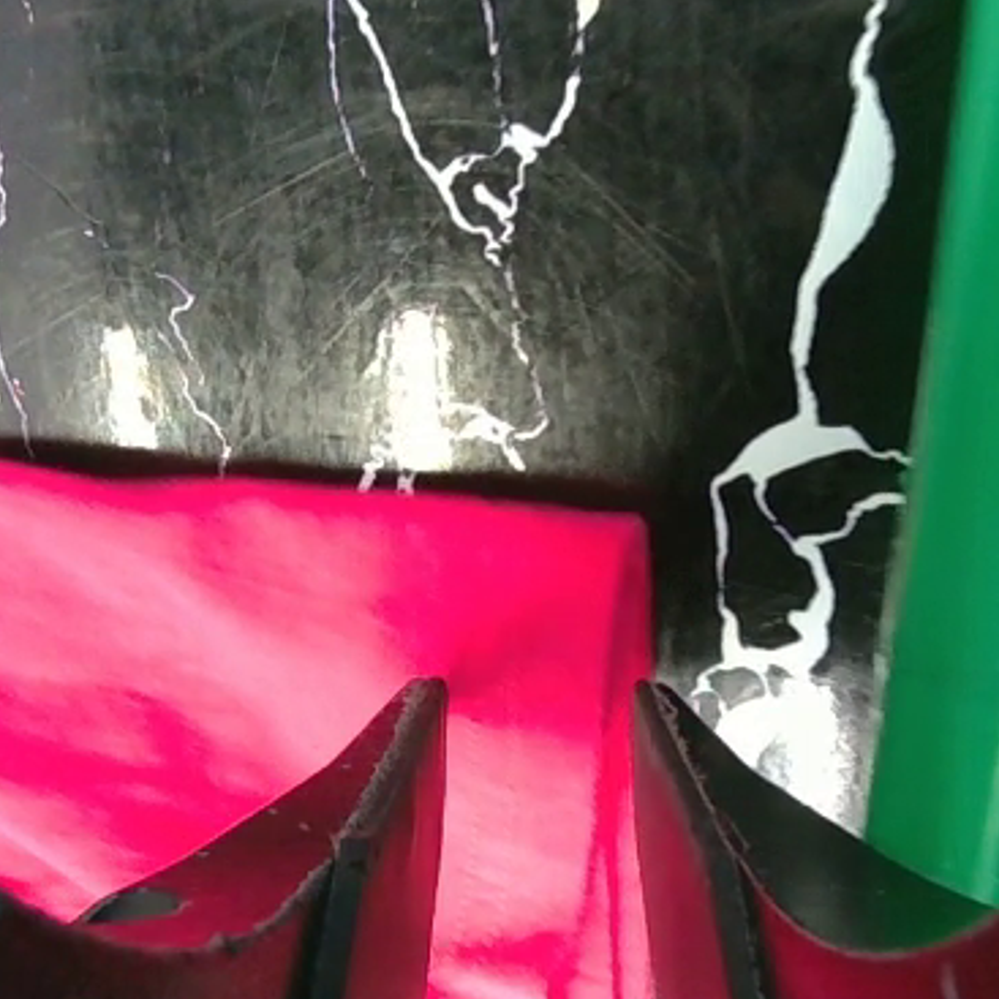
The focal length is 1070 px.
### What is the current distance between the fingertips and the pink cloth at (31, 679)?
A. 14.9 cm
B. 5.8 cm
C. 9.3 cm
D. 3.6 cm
C. 9.3 cm

